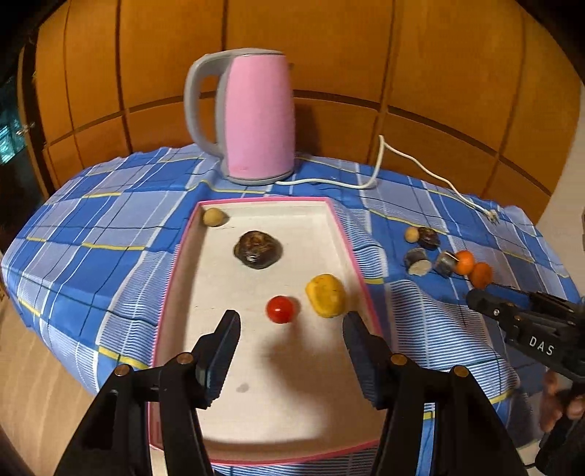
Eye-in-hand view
(1) If I'm looking into the lens and want the yellow fruit at [325, 296] moved next to the small tan ball at [213, 217], do I move it to my right or left?
a) right b) left
Solution: a) right
(2) Pulling the pink-rimmed tray at [182, 256] to centre it in the picture: is the trailing edge its left or right side?
a) right b) left
Solution: b) left
